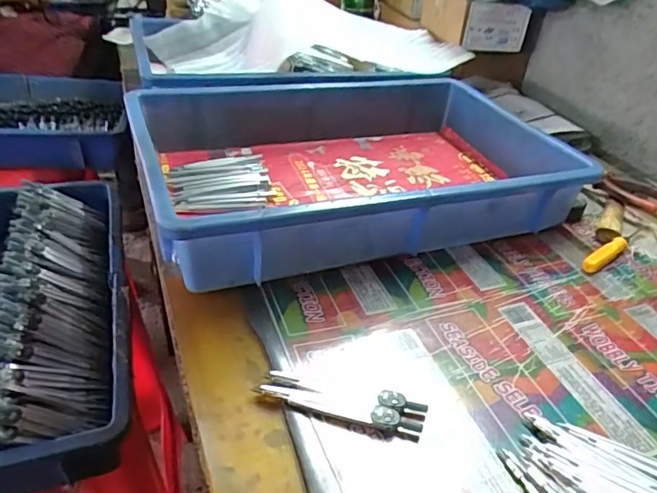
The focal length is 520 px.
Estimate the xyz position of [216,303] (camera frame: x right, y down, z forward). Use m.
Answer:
(-0.090, 0.046, 0.424)

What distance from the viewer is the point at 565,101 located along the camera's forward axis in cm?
74.9

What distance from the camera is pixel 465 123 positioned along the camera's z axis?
674mm

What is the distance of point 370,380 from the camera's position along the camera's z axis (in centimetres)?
35.8

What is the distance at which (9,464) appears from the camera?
0.41 m

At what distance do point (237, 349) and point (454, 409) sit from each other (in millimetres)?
160

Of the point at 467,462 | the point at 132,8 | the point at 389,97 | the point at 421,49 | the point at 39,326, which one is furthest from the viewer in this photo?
the point at 132,8

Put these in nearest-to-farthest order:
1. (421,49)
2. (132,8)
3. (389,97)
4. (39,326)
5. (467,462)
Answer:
(467,462), (39,326), (389,97), (421,49), (132,8)

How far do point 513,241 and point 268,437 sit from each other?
1.066 feet

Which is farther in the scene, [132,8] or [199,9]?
[132,8]

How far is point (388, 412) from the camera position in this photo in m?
0.34

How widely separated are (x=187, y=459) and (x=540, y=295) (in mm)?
802

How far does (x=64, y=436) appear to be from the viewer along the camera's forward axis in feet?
1.40

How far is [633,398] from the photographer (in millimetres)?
371

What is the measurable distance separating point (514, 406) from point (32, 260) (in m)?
0.51

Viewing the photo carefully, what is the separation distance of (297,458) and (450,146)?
1.659 ft

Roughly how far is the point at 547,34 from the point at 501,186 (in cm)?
45.4

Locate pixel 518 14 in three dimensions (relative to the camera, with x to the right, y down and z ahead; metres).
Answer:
(0.276, -0.337, 0.734)

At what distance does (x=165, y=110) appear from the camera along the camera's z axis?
629 millimetres

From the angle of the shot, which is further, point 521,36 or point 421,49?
point 421,49

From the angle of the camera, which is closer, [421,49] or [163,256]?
[163,256]

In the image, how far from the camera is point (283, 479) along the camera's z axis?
30.3cm

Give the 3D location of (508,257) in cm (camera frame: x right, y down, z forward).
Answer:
(17.9, 1.1, 50.3)
